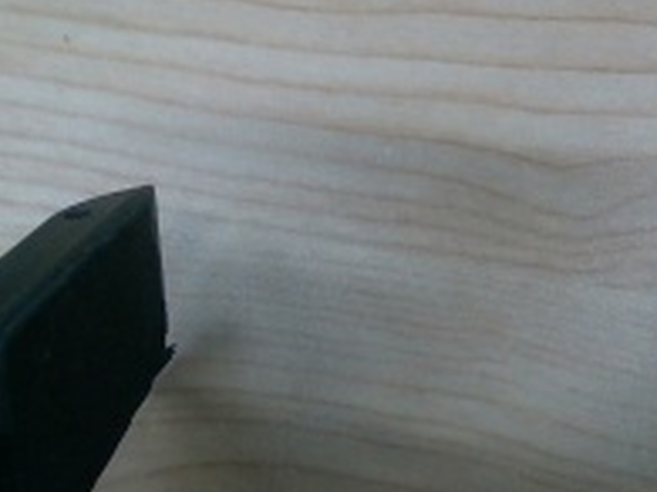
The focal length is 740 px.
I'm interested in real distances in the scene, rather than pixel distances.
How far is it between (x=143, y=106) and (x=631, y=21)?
0.086 meters

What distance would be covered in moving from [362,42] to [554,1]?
0.035 metres

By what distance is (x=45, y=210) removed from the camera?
0.393ft

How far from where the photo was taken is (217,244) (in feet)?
0.373

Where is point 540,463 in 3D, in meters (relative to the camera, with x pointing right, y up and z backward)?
(0.027, -0.028, -0.094)

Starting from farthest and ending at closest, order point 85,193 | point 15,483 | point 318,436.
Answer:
point 85,193, point 318,436, point 15,483

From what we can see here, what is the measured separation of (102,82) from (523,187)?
0.243 ft

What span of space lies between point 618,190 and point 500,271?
0.075 ft

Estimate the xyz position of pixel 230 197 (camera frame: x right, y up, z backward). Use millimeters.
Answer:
(-15, 8, -117)

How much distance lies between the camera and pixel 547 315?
10.2 centimetres

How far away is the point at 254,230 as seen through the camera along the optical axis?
114 millimetres

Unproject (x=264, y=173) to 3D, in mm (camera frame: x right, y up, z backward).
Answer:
(-10, 12, -118)

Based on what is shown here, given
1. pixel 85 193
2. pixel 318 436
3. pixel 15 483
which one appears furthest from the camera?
pixel 85 193

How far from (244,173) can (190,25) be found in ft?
0.111

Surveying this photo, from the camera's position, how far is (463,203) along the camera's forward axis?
0.365 ft

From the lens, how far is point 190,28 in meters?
0.132

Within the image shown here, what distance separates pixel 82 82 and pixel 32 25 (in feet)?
0.060

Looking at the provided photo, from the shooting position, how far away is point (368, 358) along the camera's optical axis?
103 mm

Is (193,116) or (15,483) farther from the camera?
(193,116)

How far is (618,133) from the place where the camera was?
11.3 cm

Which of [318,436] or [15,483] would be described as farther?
[318,436]

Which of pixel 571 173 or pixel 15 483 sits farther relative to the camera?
pixel 571 173

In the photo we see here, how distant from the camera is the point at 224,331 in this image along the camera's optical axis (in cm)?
10.8
